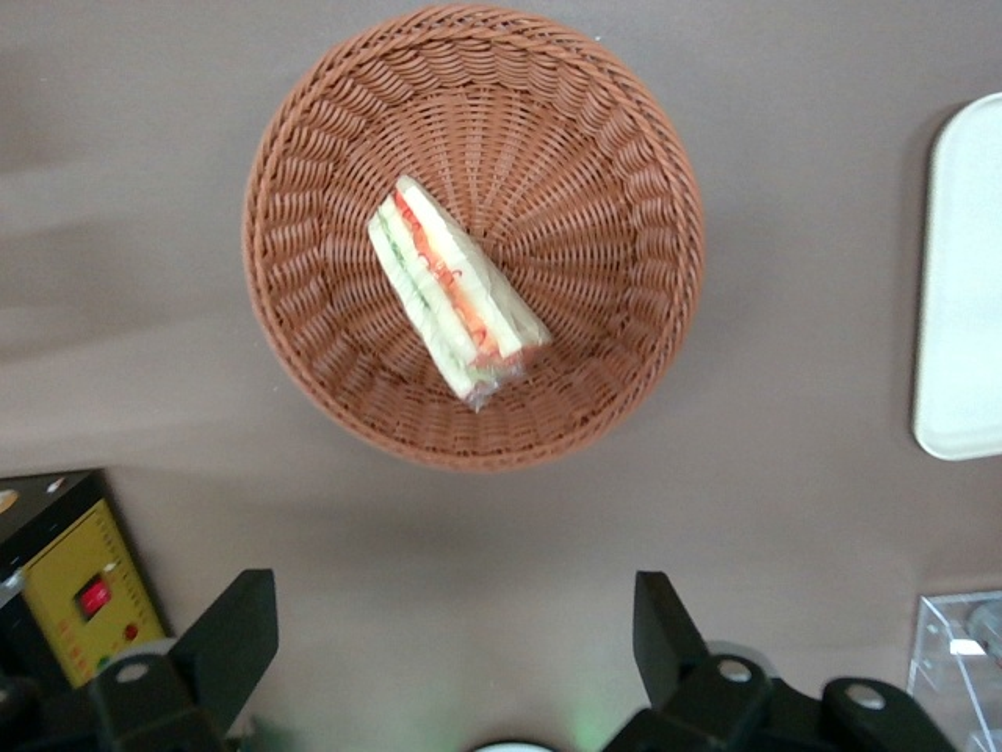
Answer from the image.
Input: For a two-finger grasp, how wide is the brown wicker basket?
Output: 28.7 centimeters
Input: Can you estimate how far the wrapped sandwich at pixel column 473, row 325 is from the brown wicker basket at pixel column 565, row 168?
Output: 13.6 centimeters
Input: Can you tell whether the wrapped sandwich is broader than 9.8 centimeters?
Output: no
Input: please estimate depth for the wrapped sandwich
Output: 33.8 centimeters
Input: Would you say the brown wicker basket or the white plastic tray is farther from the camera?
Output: the white plastic tray
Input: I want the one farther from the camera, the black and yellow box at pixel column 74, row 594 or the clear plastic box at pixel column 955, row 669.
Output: the clear plastic box
